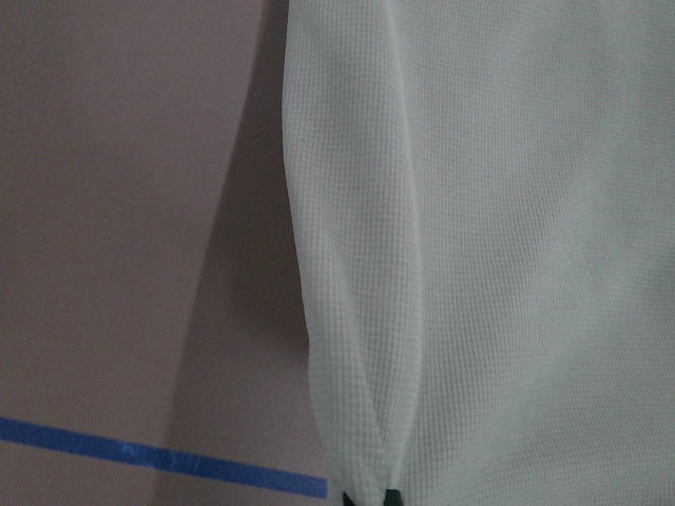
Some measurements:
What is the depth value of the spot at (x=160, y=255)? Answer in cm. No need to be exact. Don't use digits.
twenty-three centimetres
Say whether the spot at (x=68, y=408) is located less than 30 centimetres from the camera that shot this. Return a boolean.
true
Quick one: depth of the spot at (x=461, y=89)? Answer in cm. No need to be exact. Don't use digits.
twenty-three centimetres
